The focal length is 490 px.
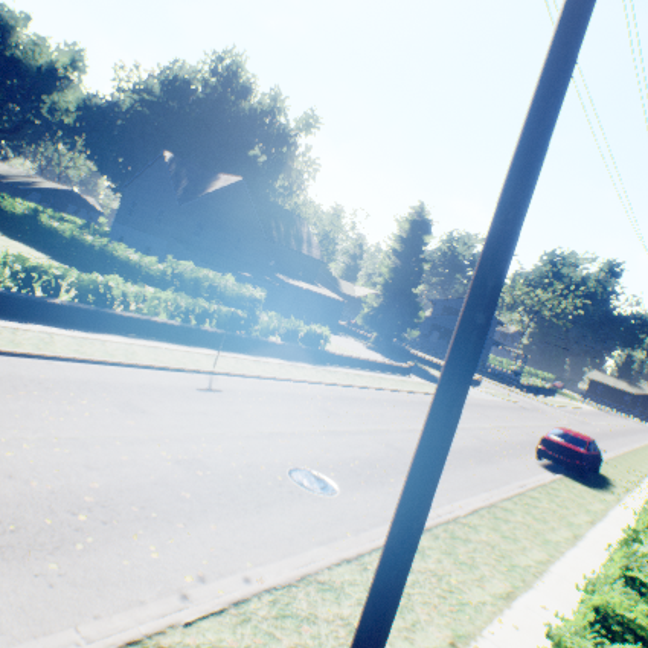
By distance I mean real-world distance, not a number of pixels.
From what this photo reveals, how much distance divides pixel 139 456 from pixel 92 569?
10.6ft

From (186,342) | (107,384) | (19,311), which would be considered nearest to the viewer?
(107,384)

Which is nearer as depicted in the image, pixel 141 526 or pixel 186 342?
pixel 141 526

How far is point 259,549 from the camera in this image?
7829 mm

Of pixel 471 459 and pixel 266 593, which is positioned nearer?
pixel 266 593

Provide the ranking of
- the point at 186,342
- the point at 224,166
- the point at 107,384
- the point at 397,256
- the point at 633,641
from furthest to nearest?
the point at 224,166 → the point at 397,256 → the point at 186,342 → the point at 107,384 → the point at 633,641

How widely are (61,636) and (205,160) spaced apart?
58692 mm

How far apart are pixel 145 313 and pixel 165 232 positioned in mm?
24106

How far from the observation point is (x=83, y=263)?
31.8 meters

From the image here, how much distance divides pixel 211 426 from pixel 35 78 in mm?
71141

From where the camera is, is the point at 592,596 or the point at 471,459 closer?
the point at 592,596

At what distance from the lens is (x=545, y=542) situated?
12.4 meters

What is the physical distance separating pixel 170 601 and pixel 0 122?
80.6m

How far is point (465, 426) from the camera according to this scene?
2454 centimetres

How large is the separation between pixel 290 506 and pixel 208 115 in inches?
2187

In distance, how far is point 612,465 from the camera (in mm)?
27874

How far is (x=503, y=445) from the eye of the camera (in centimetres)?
2303

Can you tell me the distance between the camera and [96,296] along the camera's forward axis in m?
17.2

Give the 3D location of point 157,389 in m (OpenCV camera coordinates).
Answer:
(-4.51, 1.70, 13.29)

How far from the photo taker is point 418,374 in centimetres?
4029

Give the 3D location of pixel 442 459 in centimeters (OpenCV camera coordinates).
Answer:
(79, 88, 345)

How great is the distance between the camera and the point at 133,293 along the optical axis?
755 inches

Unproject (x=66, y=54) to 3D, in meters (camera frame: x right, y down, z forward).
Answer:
(-35.37, -36.99, 61.10)
